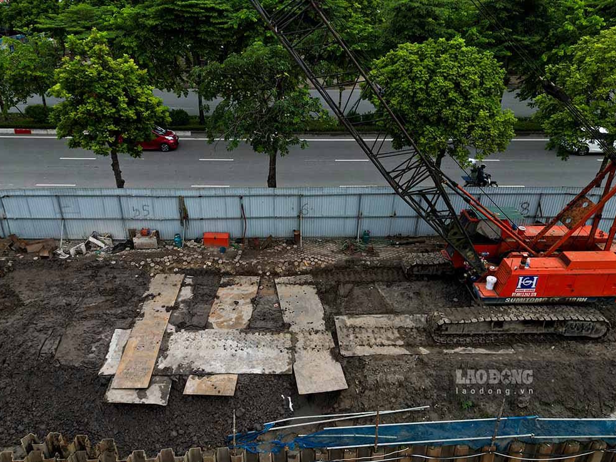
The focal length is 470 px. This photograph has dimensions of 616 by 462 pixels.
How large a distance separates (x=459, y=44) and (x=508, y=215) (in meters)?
7.21

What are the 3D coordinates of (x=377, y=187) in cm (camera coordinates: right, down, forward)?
(270, -169, 1815)

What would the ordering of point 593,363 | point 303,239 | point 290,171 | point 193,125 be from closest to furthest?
point 593,363 → point 303,239 → point 290,171 → point 193,125

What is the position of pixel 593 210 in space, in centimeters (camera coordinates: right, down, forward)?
(805, -59, 1302)

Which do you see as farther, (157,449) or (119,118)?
(119,118)

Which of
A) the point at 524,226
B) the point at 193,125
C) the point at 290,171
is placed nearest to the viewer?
the point at 524,226

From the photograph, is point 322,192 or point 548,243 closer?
point 548,243

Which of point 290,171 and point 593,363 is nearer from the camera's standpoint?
point 593,363

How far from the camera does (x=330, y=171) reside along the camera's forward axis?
2615cm

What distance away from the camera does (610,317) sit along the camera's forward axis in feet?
47.7

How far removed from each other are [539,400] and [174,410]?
9.12 meters

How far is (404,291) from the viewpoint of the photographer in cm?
1598

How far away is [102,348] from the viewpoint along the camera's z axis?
13.1 m

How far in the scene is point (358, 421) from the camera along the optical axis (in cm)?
1114

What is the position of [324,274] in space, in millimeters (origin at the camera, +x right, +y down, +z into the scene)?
(603, 1569, 16881)

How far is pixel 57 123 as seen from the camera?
60.7 feet

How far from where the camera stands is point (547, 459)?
901 cm

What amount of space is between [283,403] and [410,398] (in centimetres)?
320

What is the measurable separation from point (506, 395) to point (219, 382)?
7336 millimetres

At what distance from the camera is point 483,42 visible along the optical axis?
2608 cm

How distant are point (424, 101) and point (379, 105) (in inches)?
83.5

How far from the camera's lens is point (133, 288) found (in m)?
15.7

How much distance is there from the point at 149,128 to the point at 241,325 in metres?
9.27
